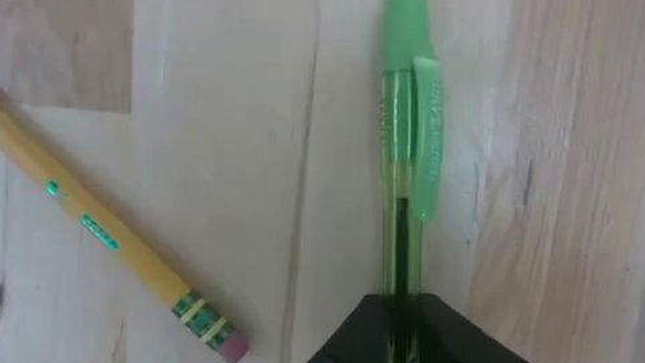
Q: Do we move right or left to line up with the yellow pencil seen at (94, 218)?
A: Hmm, left.
